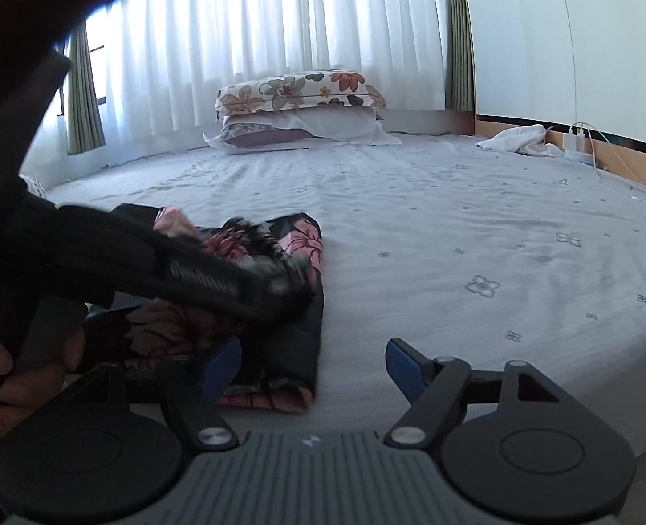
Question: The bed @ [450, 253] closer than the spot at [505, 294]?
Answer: Nope

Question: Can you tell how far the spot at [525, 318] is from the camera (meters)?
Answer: 0.21 m

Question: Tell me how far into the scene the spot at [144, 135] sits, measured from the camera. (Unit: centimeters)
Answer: 159 cm

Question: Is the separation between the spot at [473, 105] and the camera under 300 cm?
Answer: Yep

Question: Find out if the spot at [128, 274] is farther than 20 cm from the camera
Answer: Nope

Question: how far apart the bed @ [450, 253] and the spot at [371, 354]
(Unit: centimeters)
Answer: 18 cm

